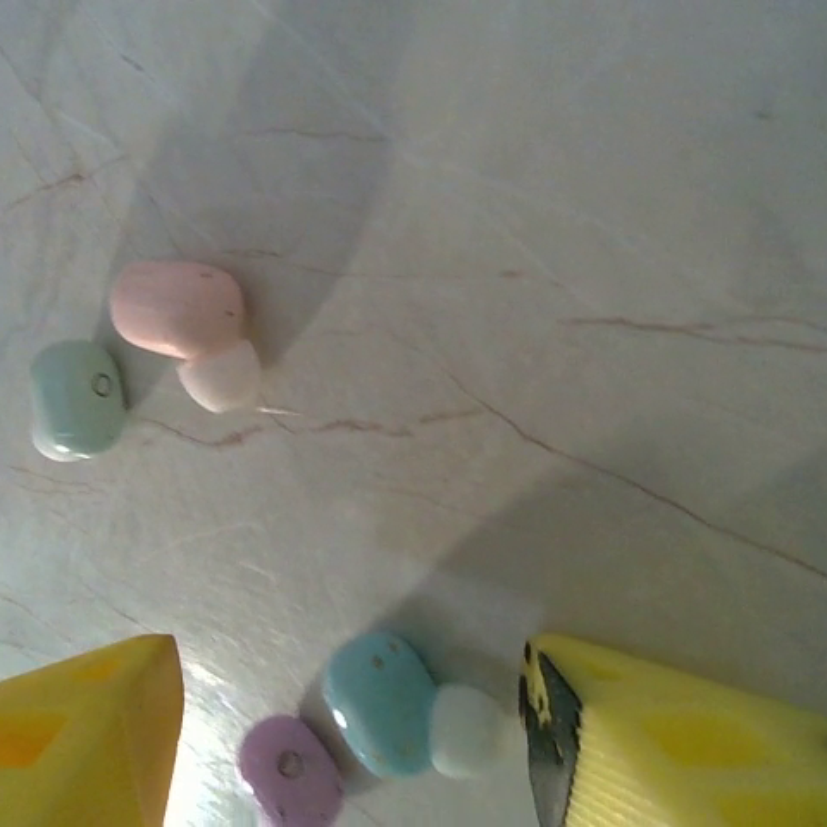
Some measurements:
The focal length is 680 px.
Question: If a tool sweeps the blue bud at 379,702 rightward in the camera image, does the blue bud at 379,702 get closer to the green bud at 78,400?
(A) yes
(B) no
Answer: B

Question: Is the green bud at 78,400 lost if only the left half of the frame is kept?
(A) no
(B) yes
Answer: A

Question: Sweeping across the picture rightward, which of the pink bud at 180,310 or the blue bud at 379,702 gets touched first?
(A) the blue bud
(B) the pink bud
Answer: B

